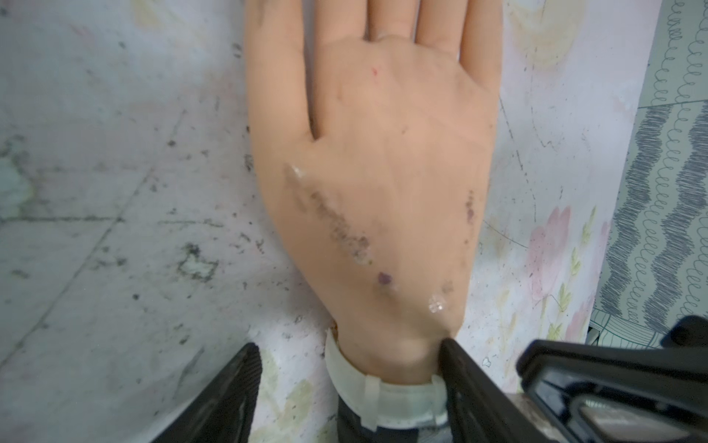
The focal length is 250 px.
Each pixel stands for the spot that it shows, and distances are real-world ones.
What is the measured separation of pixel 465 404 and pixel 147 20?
0.443 feet

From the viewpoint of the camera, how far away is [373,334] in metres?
0.087

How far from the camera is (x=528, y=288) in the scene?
24.3 cm

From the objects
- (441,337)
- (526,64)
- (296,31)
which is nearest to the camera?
(296,31)

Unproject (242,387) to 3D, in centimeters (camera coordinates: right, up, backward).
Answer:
(-3.5, -5.2, -8.1)

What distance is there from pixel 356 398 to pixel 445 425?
0.034 metres

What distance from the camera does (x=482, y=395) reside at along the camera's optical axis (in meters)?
0.068

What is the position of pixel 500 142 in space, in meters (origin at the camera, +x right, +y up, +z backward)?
(0.103, 0.047, -0.169)

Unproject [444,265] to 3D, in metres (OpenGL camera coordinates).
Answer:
(0.033, -0.016, -0.085)

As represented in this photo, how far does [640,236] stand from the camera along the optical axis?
42.9 cm

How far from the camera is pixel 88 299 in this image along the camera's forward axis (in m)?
0.068

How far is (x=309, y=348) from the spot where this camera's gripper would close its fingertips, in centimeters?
2.5

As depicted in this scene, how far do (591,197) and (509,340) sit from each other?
21.1 cm

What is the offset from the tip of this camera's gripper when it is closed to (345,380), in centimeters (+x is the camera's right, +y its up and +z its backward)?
(-0.1, -1.0, -0.2)

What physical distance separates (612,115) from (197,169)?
43.5cm

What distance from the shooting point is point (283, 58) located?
67 millimetres

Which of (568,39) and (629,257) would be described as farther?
(629,257)

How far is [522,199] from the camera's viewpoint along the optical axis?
20.3cm

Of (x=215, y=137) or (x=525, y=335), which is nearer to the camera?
(x=215, y=137)

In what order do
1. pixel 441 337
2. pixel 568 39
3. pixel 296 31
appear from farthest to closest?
pixel 568 39
pixel 441 337
pixel 296 31

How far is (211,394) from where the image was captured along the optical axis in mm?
69

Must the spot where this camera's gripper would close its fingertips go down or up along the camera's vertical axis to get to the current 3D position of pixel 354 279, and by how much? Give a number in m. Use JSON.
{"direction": "up", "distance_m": 0.032}

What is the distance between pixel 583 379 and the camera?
0.262 feet

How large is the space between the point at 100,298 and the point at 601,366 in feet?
0.507

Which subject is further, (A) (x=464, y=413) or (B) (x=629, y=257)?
(B) (x=629, y=257)

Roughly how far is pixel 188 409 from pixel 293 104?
81 mm

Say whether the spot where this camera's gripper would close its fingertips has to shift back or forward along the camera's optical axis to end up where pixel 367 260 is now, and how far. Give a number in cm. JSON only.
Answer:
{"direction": "back", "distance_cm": 1.9}
